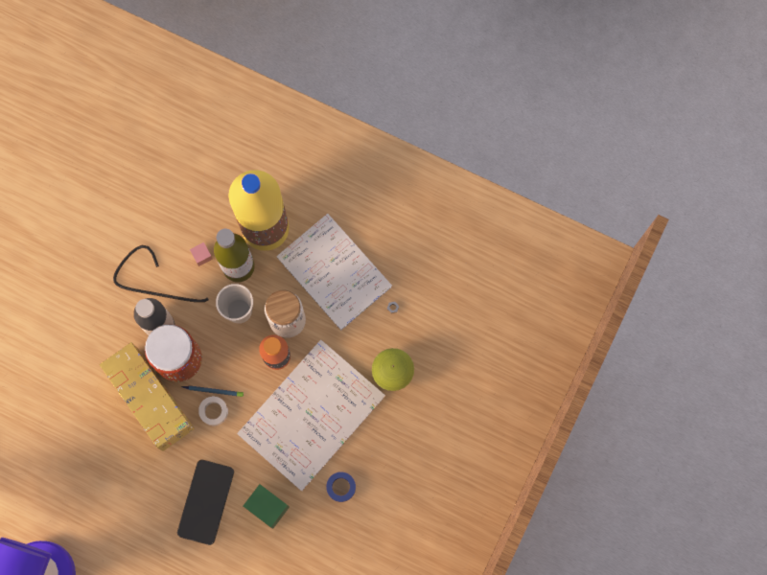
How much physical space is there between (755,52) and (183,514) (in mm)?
2015

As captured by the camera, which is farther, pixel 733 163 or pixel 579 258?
pixel 733 163

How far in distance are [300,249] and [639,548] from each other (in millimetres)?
1314

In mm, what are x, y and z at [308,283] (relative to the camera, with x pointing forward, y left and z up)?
(2665, 138, 8)

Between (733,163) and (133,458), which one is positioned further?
(733,163)

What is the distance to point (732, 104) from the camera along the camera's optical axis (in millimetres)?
3710

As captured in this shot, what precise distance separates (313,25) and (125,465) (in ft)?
5.053

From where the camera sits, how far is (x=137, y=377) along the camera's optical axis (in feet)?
8.431

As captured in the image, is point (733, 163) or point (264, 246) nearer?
point (264, 246)

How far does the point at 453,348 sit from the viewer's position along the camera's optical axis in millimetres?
2653

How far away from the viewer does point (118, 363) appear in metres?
2.575

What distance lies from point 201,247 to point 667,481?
143.9cm

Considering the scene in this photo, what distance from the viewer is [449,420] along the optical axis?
262.7cm

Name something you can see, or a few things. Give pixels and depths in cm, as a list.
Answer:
- jar (285,313): 252.8 cm
- block (266,506): 253.4 cm

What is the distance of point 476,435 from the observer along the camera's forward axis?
2621 millimetres

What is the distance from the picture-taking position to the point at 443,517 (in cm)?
259.2

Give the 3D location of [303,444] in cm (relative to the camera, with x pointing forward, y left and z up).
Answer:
(260.6, 14.3, -28.1)

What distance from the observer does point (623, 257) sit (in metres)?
2.687
